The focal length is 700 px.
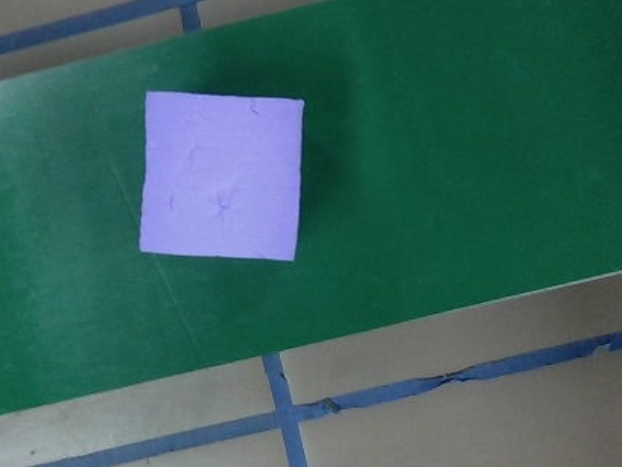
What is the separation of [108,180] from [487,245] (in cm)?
17.4

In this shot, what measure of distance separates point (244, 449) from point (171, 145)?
0.195 metres

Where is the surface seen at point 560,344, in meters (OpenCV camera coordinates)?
(0.139, 0.062, 0.404)

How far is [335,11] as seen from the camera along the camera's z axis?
0.321 m

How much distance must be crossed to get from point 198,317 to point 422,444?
164 mm

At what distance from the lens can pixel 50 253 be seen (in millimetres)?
316

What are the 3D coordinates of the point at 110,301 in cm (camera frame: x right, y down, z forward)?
(-9.2, 3.1, 31.7)

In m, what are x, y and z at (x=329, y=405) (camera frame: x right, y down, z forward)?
(0.010, 0.098, 0.399)

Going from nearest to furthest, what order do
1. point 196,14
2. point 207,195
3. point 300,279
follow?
point 207,195
point 300,279
point 196,14

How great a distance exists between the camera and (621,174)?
1.078 feet

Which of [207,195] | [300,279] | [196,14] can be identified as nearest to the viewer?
[207,195]

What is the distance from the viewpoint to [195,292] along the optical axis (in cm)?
31.9

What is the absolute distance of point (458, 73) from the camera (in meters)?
0.324

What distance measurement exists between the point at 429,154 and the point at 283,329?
0.103 meters

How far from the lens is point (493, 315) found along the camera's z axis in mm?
402

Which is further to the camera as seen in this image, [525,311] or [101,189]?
[525,311]

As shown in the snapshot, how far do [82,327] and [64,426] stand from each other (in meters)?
0.108

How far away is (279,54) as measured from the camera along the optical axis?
1.050 ft

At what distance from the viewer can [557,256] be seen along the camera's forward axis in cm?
32.7

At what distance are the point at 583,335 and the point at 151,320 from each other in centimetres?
24.2

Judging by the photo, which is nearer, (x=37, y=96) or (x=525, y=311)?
(x=37, y=96)

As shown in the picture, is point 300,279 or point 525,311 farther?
point 525,311

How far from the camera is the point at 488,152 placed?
0.325 meters
